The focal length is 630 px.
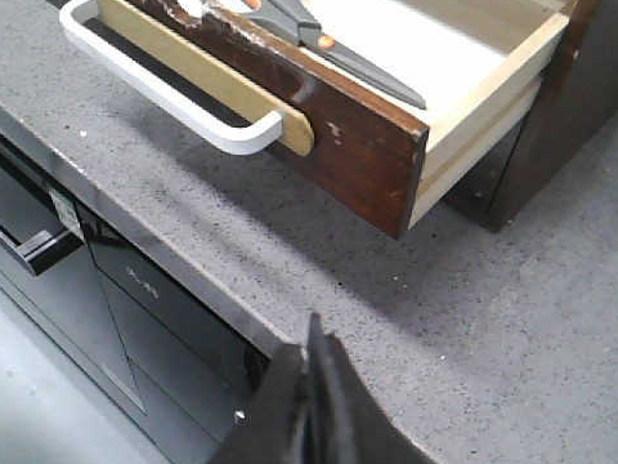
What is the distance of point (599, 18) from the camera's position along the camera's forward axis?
34.0 centimetres

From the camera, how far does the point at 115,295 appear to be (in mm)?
721

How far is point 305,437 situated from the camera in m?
0.088

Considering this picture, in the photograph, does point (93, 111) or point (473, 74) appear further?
point (93, 111)

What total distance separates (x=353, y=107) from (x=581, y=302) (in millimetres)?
249

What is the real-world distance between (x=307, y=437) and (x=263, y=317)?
1.106ft

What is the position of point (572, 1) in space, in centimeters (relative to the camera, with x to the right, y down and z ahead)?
(14.0, -12.2, 33.9)

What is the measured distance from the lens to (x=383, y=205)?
0.324 m

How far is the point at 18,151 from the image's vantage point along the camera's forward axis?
616mm

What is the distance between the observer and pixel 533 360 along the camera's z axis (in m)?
0.413

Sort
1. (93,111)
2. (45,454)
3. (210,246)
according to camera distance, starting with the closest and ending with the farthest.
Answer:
(210,246) < (93,111) < (45,454)

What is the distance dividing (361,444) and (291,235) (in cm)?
38.9

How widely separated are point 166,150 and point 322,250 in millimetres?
160

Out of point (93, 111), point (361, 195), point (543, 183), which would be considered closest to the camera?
point (361, 195)

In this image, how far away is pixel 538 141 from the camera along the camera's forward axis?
40.5 centimetres

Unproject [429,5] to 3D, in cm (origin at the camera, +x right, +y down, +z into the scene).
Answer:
(8.6, -16.1, 45.1)

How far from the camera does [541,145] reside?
1.370 feet

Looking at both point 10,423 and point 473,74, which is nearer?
point 473,74

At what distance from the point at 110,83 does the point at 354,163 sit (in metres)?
0.334

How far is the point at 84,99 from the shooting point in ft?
1.806

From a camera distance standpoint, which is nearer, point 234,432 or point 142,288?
point 234,432

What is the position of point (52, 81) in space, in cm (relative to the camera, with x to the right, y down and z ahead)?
(-22.9, -13.4, 56.3)

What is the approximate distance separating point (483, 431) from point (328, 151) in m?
0.193
